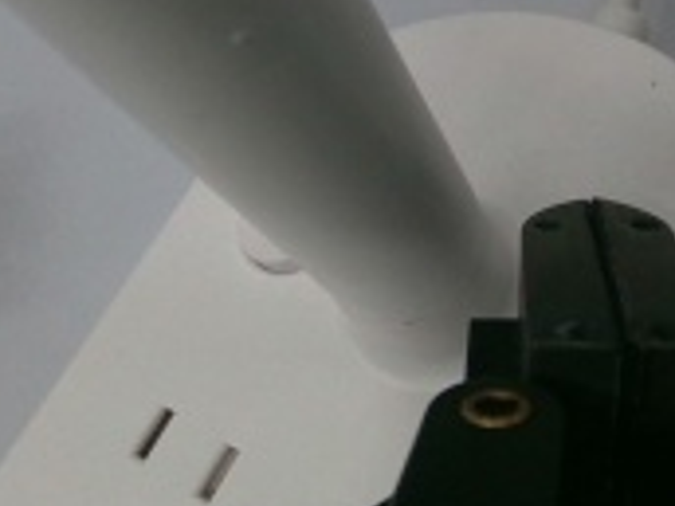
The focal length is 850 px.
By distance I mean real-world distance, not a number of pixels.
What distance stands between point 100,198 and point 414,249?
4.78 inches

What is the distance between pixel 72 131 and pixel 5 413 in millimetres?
64

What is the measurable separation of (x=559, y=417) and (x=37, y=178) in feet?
0.540

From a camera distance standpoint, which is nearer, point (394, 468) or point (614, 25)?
point (394, 468)

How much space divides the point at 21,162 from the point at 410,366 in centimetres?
12.9

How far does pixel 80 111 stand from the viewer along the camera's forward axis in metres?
0.208

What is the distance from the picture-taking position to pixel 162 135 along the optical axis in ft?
0.234

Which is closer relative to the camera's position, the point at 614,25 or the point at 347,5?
the point at 347,5

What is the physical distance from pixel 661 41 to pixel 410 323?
0.097 metres

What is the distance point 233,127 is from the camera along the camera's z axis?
0.068m

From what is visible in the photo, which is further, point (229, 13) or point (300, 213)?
point (300, 213)

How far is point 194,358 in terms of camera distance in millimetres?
133

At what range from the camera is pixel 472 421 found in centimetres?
6.7

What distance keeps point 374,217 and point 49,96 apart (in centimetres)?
15.1

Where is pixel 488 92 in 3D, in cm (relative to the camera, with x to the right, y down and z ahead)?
(2.4, -2.5, 13.0)

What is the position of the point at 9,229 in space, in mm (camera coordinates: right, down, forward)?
(-70, -6, 202)

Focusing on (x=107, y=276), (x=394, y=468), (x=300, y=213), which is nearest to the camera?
(x=300, y=213)

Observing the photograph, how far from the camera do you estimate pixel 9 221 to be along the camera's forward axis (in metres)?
0.203

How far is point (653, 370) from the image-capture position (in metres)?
0.068

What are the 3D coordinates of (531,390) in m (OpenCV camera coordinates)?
(0.016, 0.011, 0.069)

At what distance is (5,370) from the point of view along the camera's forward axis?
0.611ft

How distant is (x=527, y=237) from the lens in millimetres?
90

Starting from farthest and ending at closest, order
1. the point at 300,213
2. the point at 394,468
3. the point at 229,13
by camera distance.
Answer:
the point at 394,468
the point at 300,213
the point at 229,13
